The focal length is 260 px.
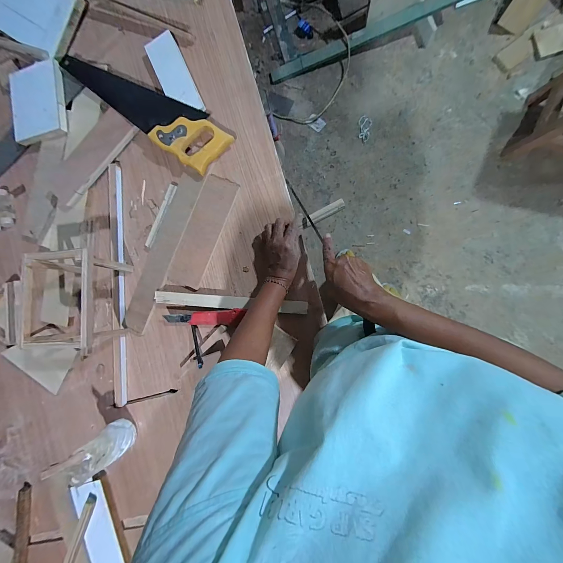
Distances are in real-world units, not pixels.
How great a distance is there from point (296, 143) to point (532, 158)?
98.2 cm

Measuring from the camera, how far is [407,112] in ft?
3.785

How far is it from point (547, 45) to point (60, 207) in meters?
1.787

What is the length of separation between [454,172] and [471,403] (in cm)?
122.5

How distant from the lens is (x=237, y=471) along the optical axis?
7.89 inches

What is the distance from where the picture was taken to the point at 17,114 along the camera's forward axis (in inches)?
22.15

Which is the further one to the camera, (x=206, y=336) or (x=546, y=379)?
(x=206, y=336)

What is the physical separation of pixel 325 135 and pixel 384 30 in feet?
1.511

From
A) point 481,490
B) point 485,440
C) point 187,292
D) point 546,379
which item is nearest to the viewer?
point 481,490

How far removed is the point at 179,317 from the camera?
1.718ft

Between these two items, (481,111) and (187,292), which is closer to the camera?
(187,292)

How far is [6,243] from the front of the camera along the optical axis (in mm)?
610

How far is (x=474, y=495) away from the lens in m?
0.159

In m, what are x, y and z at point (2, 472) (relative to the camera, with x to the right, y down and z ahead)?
(-0.658, 0.449, 0.611)

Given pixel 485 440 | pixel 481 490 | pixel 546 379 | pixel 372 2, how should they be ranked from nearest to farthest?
pixel 481 490
pixel 485 440
pixel 546 379
pixel 372 2

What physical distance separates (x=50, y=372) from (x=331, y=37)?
63.40 inches

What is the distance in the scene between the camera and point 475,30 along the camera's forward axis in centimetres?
109.0

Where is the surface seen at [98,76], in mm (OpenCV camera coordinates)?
(-381, -428, 541)

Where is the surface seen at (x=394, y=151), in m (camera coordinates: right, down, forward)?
(0.507, -0.583, 1.166)

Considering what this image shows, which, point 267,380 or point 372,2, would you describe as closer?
point 267,380

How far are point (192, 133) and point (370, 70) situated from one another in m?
1.097

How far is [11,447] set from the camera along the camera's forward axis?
23.70 inches

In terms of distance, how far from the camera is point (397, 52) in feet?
3.724
